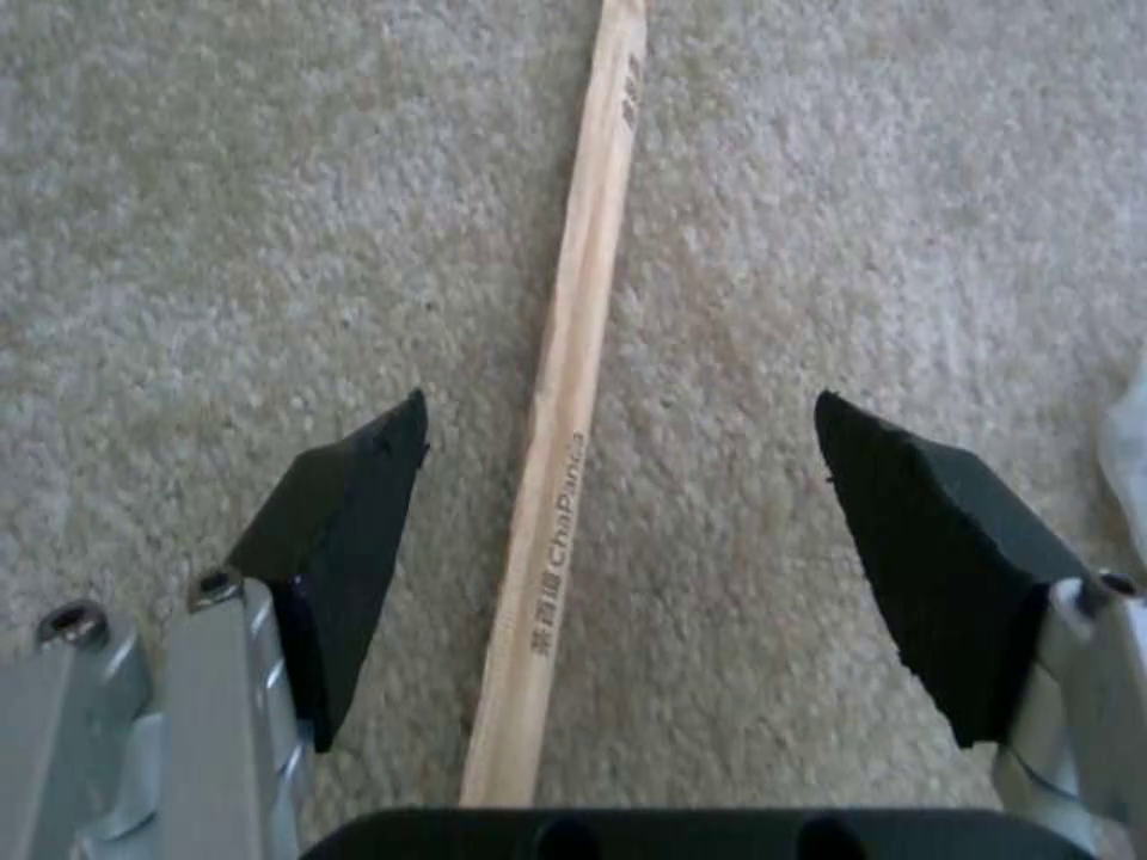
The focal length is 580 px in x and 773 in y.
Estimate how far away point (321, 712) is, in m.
0.083
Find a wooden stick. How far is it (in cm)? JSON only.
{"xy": [503, 756], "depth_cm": 11.0}
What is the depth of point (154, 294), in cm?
13.9
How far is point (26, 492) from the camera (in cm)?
12.2
